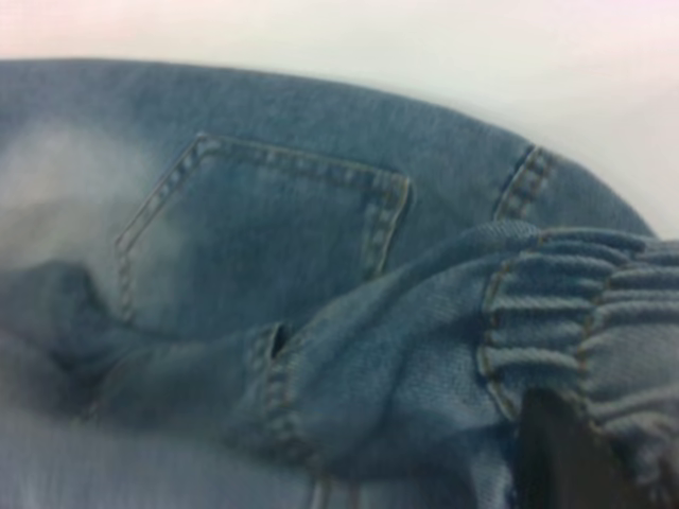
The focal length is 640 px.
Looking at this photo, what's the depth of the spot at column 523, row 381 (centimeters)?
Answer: Approx. 13.1cm.
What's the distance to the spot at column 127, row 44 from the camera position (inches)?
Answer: Approx. 13.1in.
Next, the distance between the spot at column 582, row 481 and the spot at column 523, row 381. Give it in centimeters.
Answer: Approx. 4.1cm.
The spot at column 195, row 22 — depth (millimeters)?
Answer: Approx. 315mm.
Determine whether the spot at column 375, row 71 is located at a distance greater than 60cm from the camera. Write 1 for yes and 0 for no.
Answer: 0
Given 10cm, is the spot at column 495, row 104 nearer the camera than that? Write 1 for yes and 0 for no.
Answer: 0
